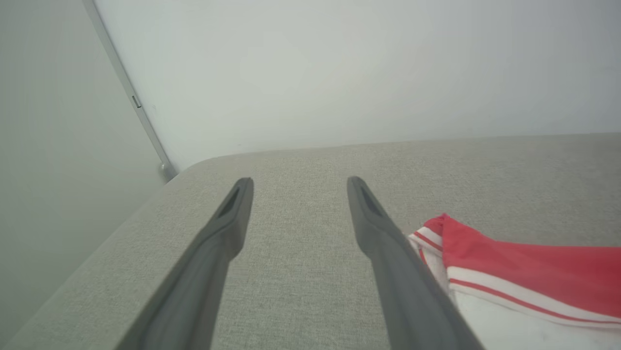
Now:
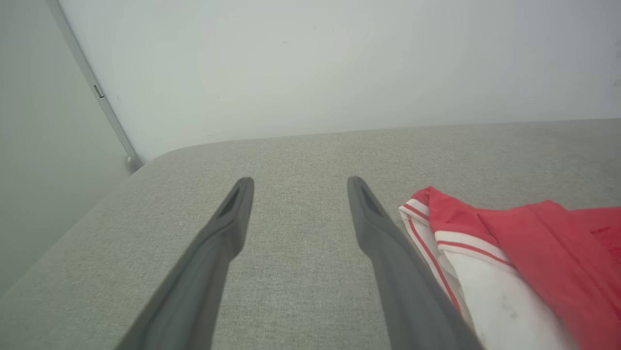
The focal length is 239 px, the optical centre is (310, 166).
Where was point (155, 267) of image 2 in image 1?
hidden
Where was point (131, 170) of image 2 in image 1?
[165, 178]
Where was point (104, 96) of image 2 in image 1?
[141, 106]
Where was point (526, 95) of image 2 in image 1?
[577, 103]
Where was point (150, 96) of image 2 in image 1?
[184, 106]
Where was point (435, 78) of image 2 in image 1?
[475, 86]
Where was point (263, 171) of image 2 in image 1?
[296, 185]
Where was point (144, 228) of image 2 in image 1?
[179, 242]
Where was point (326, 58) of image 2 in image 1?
[358, 66]
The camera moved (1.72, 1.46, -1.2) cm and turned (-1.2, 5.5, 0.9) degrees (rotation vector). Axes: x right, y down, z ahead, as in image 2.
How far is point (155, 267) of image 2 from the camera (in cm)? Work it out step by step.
Same point in image 1: hidden, so can't triangulate
Estimated depth ≈ 23.7 cm
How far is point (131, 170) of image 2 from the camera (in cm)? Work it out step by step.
Same point in image 1: (165, 178)
Lens distortion: small
With the camera's turn undone = (165, 178) rotated by (1.2, -5.5, -0.9) degrees = (132, 176)
Parallax in y = 176 − 170 = 6 px, too small to triangulate
Estimated depth ≈ 77.8 cm
